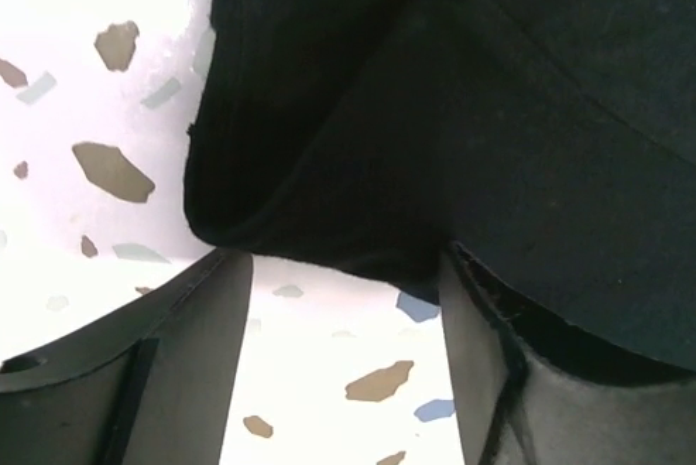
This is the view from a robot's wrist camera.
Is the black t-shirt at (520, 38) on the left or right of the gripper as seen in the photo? right
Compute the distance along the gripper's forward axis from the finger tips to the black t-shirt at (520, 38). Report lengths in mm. approx. 17mm
